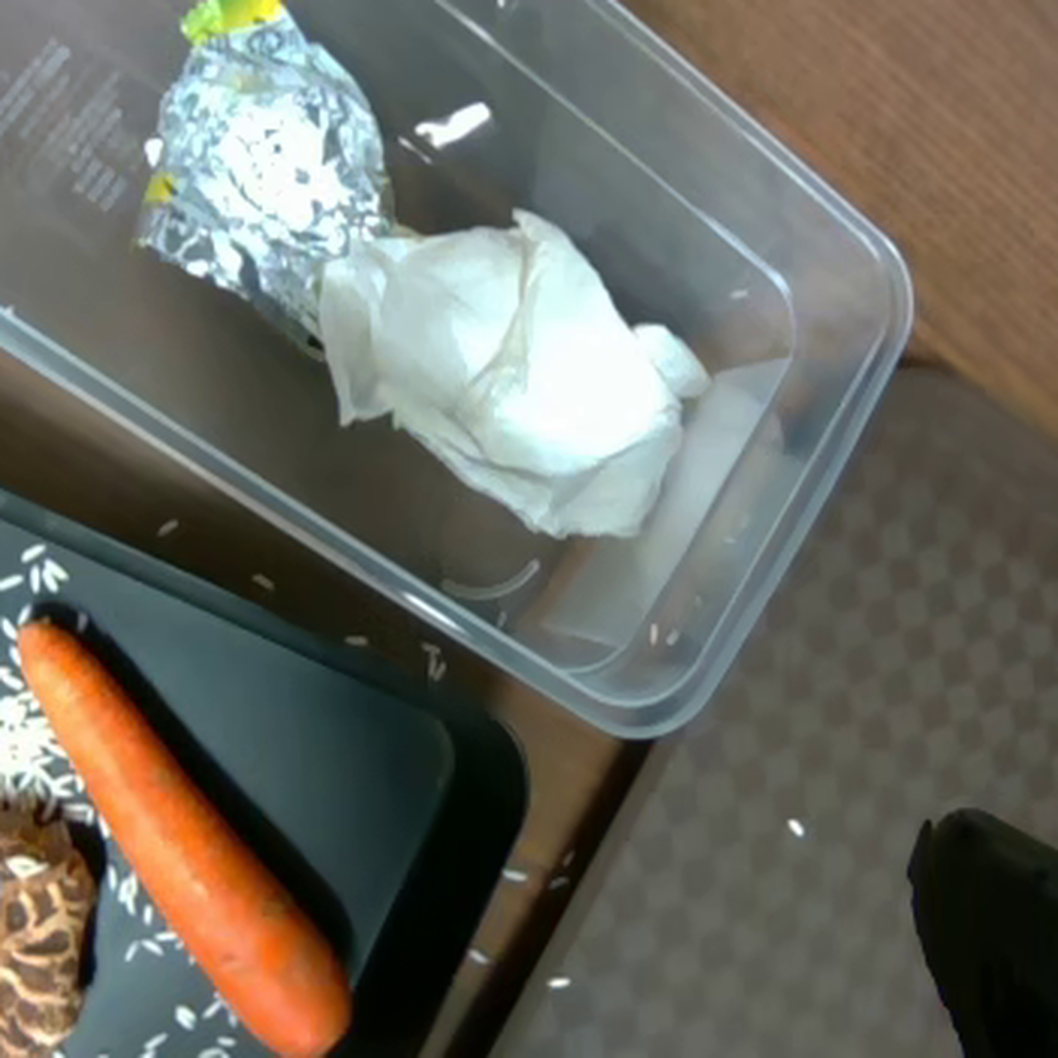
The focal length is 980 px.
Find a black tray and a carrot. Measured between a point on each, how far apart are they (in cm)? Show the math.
Black tray: pixel (345, 736), depth ≈ 28.6 cm
Carrot: pixel (263, 954), depth ≈ 25.2 cm
Gap in the image plane ≈ 5.2 cm
Depth gap = 28.6 - 25.2 = 3.4 cm
Distance = √(gap in the image plane² + depth gap²) = √(5.2² + 3.4²) = 6.2 cm
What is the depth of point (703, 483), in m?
0.259
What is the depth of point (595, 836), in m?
0.309
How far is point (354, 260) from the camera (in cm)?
25.8
